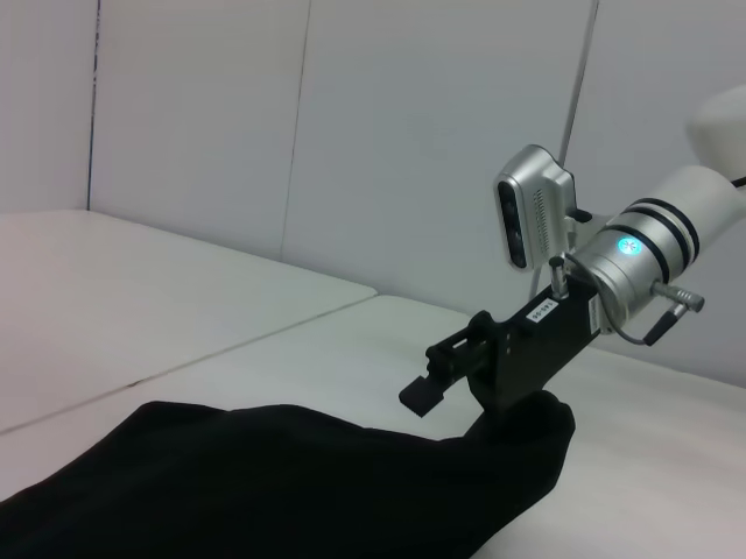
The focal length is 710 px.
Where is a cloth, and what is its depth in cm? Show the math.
Position in the image: (188, 480)
Edge pixels: (30, 488), (559, 474)
Apparent size = √((559 - 30)² + (488 - 474)²) = 529 px
True size ≈ 32.6 cm
Distance from the camera = focal length × true size / apparent size = 710 × 32.6 / 529 = 43.8 cm
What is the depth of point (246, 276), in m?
0.93
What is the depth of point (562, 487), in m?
0.50
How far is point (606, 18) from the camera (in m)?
0.79
